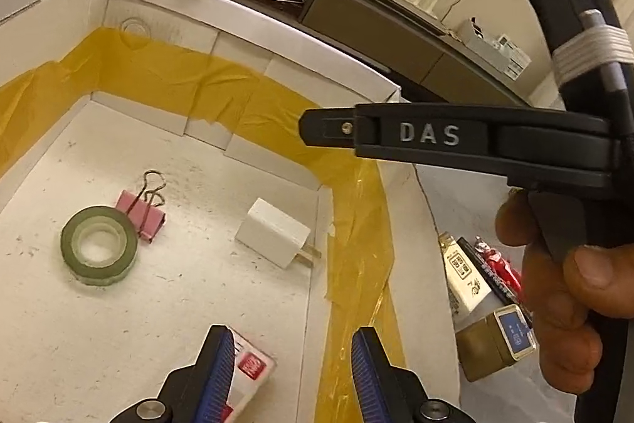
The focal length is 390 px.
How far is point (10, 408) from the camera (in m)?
0.141
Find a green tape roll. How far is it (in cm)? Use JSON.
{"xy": [98, 245], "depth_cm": 20.8}
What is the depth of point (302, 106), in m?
0.272
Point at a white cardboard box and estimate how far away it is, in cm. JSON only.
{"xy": [254, 17], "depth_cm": 22.3}
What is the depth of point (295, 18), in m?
1.349
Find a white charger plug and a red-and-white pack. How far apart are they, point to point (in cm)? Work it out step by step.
White charger plug: at (272, 231), depth ~ 24.9 cm
Red-and-white pack: at (250, 376), depth ~ 19.9 cm
Difference in the image plane ~ 8.0 cm
Depth difference = 24.9 - 19.9 = 5.0 cm
Total distance = sqrt(difference in the image plane**2 + depth difference**2) = sqrt(8.0**2 + 5.0**2) = 9.4 cm
